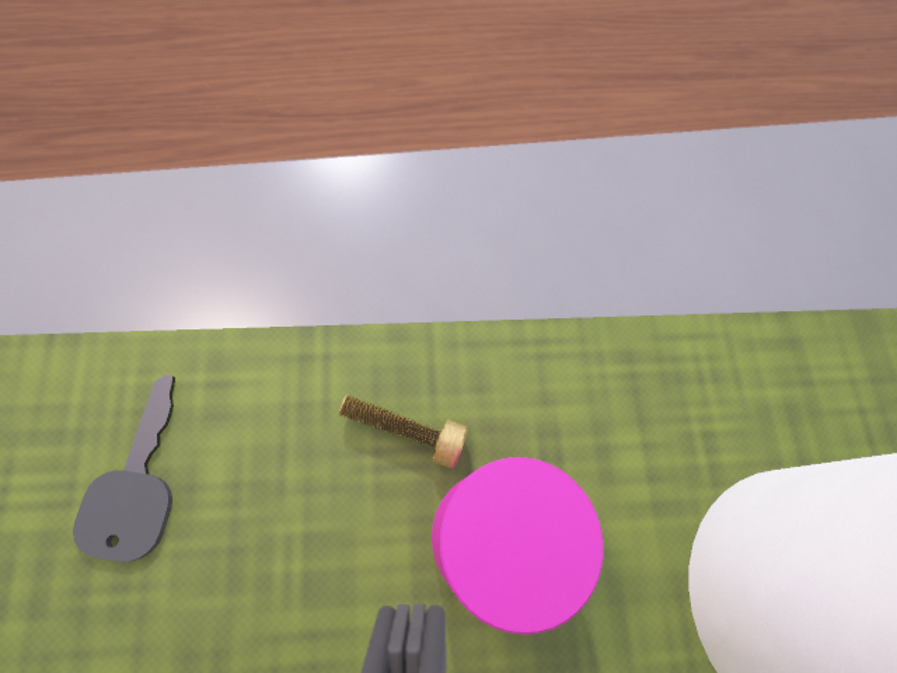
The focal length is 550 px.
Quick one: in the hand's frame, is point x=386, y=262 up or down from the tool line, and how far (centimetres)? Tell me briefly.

Approximately 8cm up.

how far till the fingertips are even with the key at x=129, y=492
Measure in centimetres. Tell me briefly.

Around 7cm forward.

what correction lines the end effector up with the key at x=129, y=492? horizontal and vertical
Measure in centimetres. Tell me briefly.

10cm to the left and 0cm up, roughly.

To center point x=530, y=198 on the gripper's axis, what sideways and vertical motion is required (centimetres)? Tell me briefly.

4cm to the right and 11cm up should do it.

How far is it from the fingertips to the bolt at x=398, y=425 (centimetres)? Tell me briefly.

About 9cm from the bolt at x=398, y=425.

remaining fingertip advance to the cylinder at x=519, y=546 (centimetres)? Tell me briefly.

About 4cm, forward only.

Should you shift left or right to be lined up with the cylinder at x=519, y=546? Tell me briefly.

I'm going with right.

